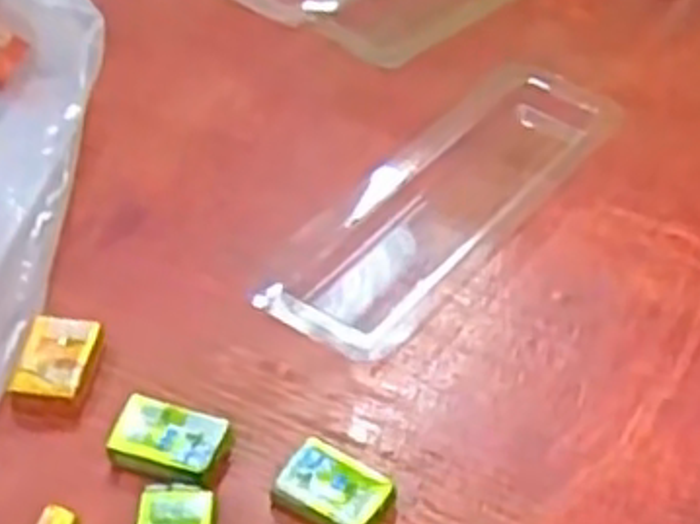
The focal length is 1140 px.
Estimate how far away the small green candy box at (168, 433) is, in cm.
27.3
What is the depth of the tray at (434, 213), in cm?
34.2
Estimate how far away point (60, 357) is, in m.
0.28
